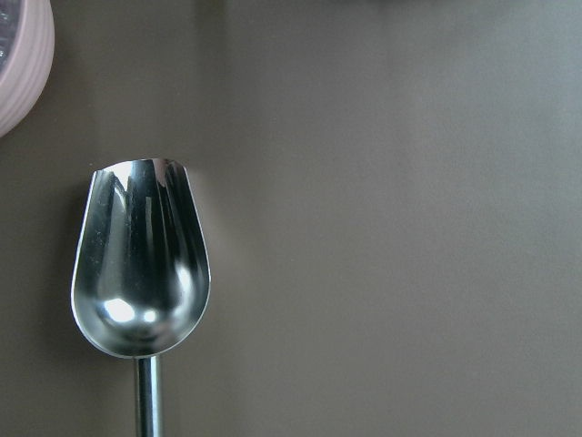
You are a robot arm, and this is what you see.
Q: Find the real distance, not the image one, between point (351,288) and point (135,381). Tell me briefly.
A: Point (135,381) lies at a distance from point (351,288) of about 17 cm.
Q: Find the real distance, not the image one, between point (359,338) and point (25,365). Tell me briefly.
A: Point (25,365) lies at a distance from point (359,338) of about 26 cm.
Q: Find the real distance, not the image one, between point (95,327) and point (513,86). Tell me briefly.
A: Point (513,86) lies at a distance from point (95,327) of about 36 cm.
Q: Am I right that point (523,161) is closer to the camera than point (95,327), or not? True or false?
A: false
